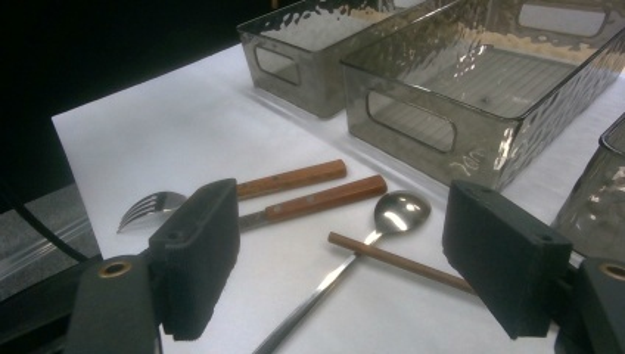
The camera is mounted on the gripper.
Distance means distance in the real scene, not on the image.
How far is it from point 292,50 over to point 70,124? Approximately 32.5 centimeters
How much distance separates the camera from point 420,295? Approximately 19.5 centimeters
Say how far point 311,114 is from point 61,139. Approximately 31.5 centimeters
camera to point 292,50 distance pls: Approximately 32.2 centimeters
